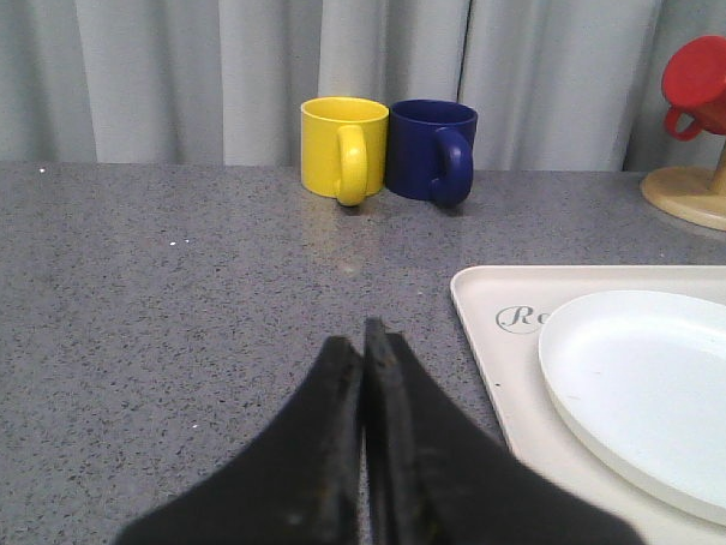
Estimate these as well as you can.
**Question:** Which is closer to the camera if you compare pixel (420, 186) and pixel (525, 402)?
**Answer:** Pixel (525, 402).

**Question:** Which is closer to the camera if you compare pixel (15, 147) and pixel (576, 402)?
**Answer:** Pixel (576, 402).

**Question:** Which is closer to the camera if you compare pixel (439, 136) and pixel (465, 354)?
**Answer:** Pixel (465, 354).

